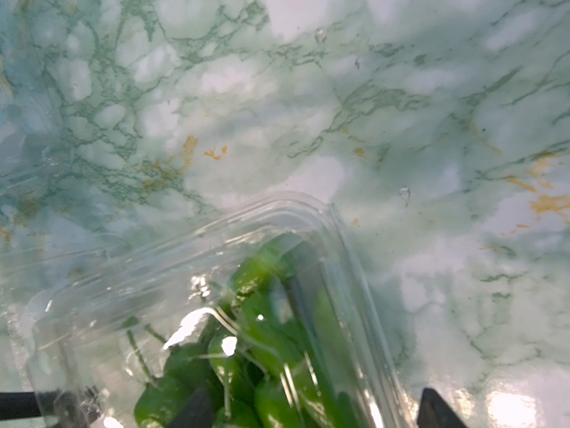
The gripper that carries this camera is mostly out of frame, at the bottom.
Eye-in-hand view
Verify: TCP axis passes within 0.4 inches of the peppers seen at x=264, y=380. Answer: No
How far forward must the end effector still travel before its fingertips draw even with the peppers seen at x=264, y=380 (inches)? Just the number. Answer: 1.0
